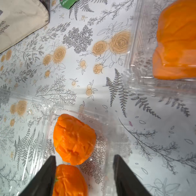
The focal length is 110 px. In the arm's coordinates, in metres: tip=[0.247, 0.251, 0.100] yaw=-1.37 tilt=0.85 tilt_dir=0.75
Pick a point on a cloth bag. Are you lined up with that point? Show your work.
Cloth bag: at (20, 25)
Going straight down, the gripper lands at: (112, 146)
Gap right in the picture ~ -0.264 m
Gap up in the picture ~ 0.311 m
Picture right, in the arm's axes = (cos(yaw), sin(yaw)) = (cos(-1.37), sin(-1.37)) = (0.199, -0.980)
Picture up, in the arm's axes = (-sin(yaw), cos(yaw)) = (0.980, 0.199)
Move = gap right * picture right + gap up * picture up = -0.264 * (0.199, -0.980) + 0.311 * (0.980, 0.199) = (0.252, 0.321) m
Target = tip + move = (0.247, 0.251) + (0.252, 0.321) = (0.499, 0.572) m
Length of the move = sqrt(0.252**2 + 0.321**2) = 0.408 m
Lined up (within 0.02 m)? 0.408 >= 0.02, so no
